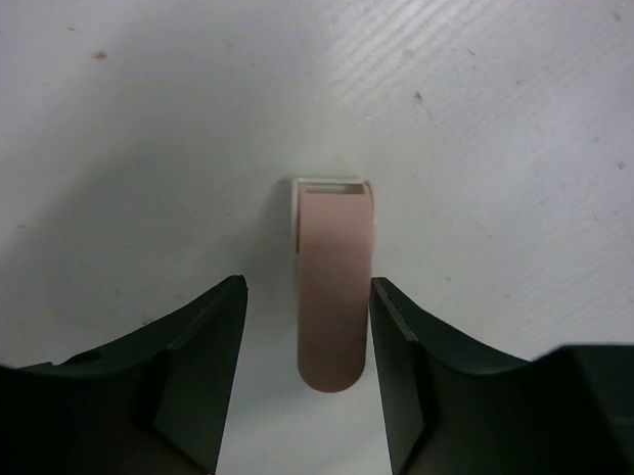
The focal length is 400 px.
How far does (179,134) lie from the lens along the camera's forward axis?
13.3 cm

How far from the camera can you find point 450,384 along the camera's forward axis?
5.0 cm

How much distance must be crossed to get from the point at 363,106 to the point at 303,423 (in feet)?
0.469

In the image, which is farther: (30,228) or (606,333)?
(606,333)

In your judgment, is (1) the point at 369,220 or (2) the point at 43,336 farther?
(2) the point at 43,336

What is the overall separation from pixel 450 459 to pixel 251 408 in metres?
0.139

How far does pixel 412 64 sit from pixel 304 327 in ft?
0.295

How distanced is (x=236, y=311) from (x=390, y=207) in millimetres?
65

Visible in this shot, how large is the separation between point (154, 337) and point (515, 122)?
131 mm

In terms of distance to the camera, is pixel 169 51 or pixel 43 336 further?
pixel 43 336

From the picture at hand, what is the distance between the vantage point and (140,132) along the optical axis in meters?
0.133

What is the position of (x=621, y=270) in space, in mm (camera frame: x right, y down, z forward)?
(126, 13, 161)

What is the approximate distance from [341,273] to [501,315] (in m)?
0.091

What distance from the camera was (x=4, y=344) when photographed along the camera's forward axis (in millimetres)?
162

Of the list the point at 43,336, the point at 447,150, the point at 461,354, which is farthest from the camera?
the point at 43,336

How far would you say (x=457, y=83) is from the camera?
0.429 ft

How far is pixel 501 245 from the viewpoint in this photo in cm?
15.4

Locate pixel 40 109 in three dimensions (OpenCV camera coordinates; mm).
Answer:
(-89, -41, 128)

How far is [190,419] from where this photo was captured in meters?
0.084

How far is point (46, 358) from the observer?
16.6 cm

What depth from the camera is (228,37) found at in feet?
0.403

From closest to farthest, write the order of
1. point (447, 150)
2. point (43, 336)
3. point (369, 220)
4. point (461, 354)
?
point (461, 354) → point (369, 220) → point (447, 150) → point (43, 336)

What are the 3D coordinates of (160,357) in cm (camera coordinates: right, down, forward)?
(-2.9, 2.2, 7.4)
